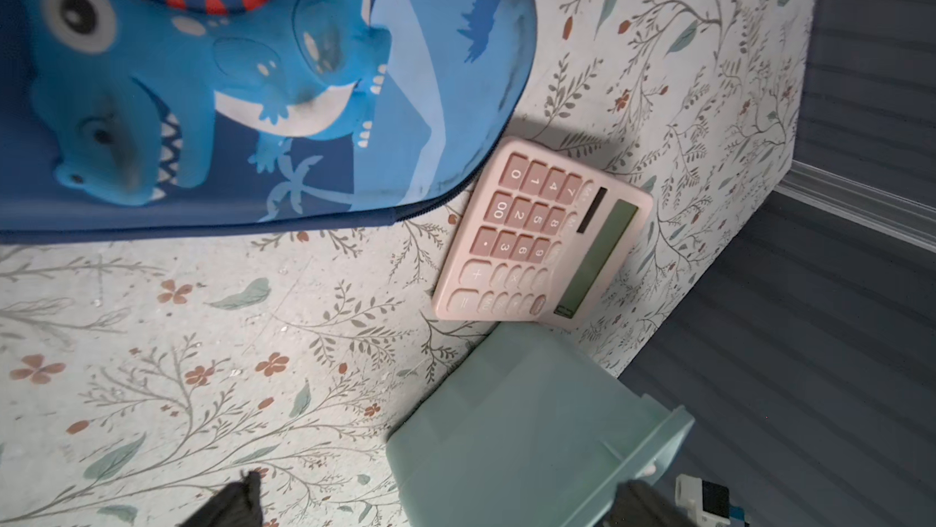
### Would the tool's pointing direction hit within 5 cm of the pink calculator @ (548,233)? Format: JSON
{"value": false}

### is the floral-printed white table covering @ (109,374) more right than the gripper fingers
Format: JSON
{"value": false}

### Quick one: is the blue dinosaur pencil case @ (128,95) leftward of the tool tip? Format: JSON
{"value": true}

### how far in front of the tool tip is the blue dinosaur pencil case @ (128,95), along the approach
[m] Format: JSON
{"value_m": 0.037}

